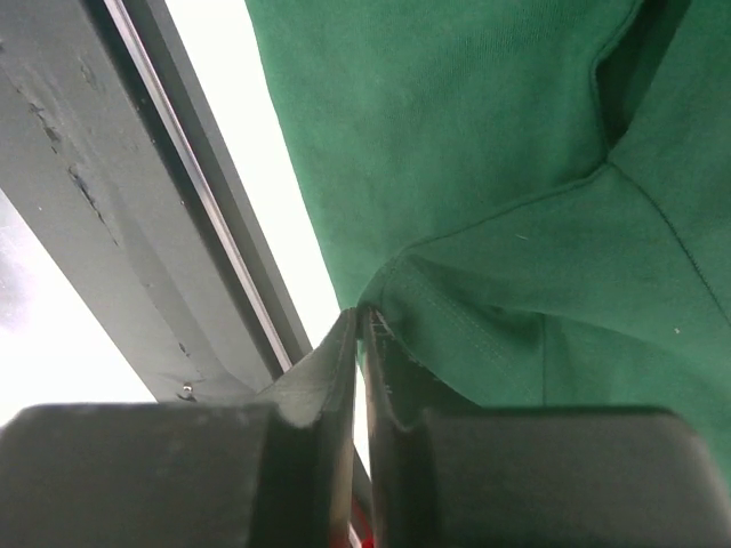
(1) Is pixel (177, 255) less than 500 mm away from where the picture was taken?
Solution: Yes.
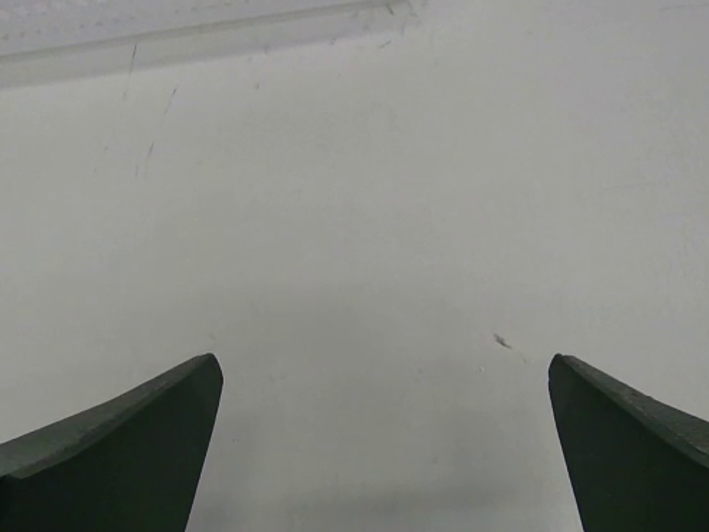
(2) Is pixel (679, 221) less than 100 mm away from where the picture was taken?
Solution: No.
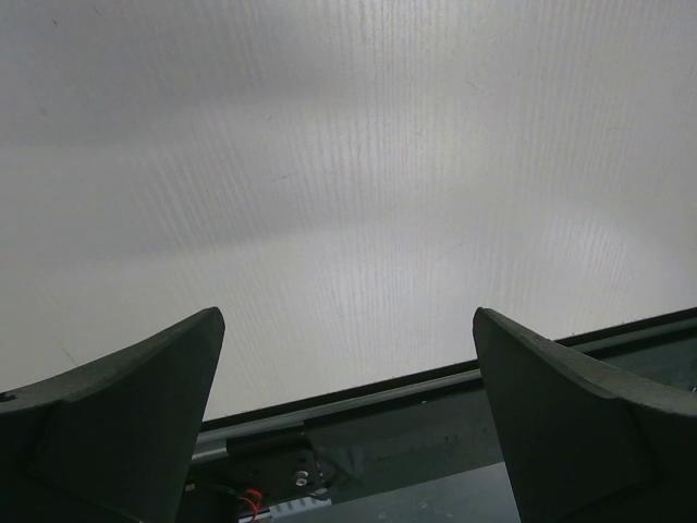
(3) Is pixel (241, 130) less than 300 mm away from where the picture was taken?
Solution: Yes.
